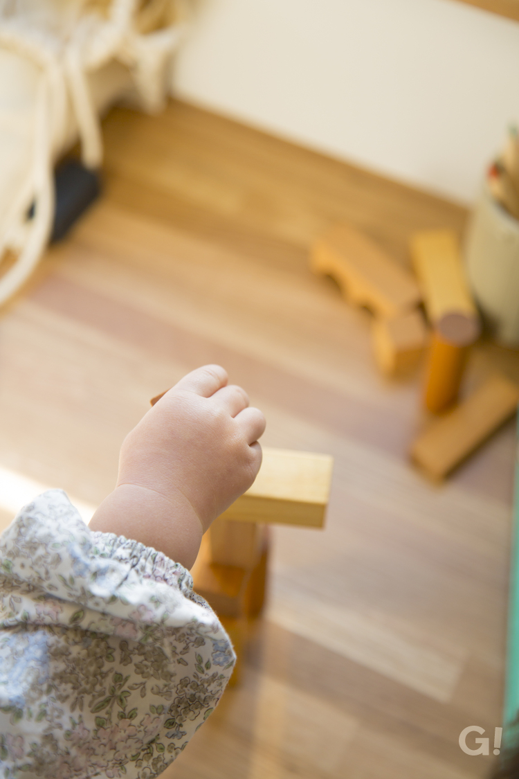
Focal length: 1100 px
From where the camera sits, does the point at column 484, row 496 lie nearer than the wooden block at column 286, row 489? No.
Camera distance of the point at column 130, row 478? 38.0 cm.
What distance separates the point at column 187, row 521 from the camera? 37.6 cm.
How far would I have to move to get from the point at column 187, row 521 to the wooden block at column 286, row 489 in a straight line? 7.2 cm.
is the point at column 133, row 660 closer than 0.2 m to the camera No.
